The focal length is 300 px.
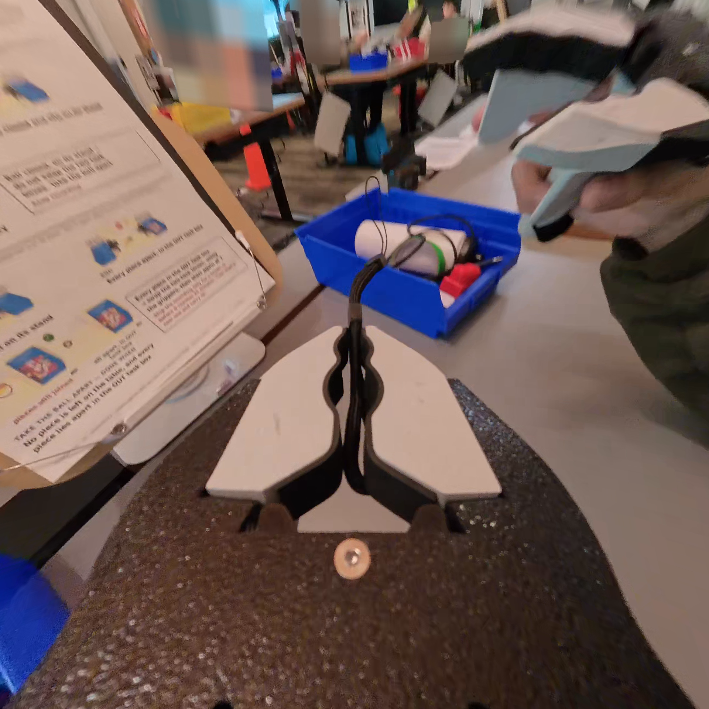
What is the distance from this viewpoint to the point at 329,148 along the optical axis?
3047 millimetres

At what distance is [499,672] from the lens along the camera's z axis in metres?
0.04

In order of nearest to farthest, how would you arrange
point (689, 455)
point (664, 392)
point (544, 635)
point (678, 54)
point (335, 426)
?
point (544, 635)
point (335, 426)
point (678, 54)
point (689, 455)
point (664, 392)

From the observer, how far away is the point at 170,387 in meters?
0.29

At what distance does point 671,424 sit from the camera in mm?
303

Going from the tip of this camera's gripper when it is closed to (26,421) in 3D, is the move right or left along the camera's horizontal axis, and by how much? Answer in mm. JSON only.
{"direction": "left", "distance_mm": 256}

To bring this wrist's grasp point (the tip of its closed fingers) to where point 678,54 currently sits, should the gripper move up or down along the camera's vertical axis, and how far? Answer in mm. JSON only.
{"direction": "up", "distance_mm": 130}

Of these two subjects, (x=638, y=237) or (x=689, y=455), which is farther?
(x=689, y=455)

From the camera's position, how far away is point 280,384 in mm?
92

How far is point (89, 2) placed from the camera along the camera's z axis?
4798 mm

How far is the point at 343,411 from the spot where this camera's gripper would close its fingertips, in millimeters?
241

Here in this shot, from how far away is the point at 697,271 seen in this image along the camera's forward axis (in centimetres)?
19.2

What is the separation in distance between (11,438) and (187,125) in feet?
5.74

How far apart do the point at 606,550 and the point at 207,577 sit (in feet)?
1.08

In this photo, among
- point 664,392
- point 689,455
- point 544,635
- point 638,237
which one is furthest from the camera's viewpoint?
point 664,392

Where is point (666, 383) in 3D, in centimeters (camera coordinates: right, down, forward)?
(25.2, 2.3, 24.0)

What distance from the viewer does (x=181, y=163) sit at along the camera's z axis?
1.076ft

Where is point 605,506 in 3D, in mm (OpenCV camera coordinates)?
(224, 135, 265)

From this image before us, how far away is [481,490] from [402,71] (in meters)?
3.83

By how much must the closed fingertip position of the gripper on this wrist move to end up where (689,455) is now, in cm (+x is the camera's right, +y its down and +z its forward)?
(31.8, 10.6, 13.9)

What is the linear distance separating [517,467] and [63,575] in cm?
43.1

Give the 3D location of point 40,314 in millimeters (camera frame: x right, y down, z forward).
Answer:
(-257, -33, 243)

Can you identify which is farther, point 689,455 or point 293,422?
point 689,455

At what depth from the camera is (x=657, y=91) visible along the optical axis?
0.13 meters

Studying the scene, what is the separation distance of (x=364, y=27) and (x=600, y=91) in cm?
464.0

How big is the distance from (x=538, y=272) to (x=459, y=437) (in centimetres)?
52.8

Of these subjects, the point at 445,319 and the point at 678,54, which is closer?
the point at 678,54
